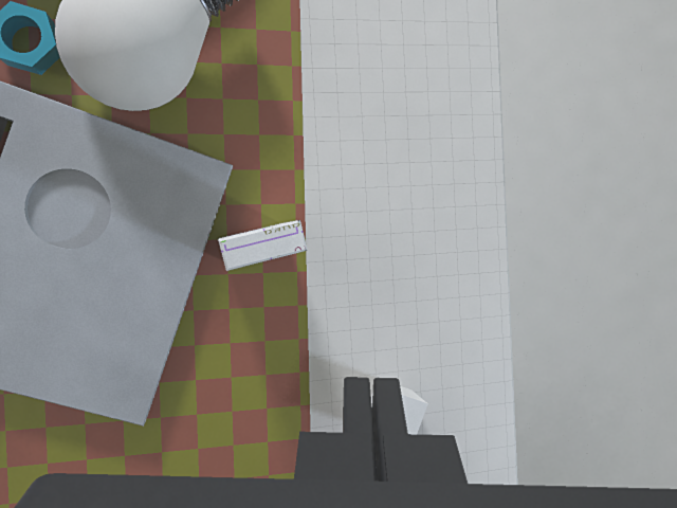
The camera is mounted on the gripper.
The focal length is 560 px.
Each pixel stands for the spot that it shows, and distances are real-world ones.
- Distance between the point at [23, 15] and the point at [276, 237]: 6.2 inches
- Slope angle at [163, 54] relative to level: 43°
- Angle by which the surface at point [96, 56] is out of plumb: 55°
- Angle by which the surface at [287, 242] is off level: 0°
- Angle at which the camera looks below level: 78°
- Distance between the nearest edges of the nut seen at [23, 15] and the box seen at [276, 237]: 4.4 inches
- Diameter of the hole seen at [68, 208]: 1.5 inches
